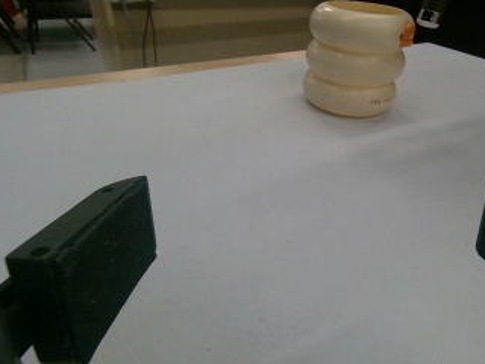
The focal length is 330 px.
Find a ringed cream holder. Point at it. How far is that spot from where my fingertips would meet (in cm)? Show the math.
Where the fingertips would meet: at (308, 204), depth ≈ 11.4 cm
Ringed cream holder: at (353, 57), depth ≈ 31.1 cm
Ahead = object depth - fingertip depth = 31.1 - 11.4 = 19.7 cm
Right of the fingertips ≈ 6.0 cm
Down from the fingertips ≈ -12.7 cm
Straight-line distance = √(ahead² + right² + down²) = √(19.7² + 6.0² + (-12.7)²) = 24.2 cm
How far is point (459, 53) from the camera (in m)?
0.603
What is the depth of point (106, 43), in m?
1.529
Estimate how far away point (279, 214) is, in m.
0.218
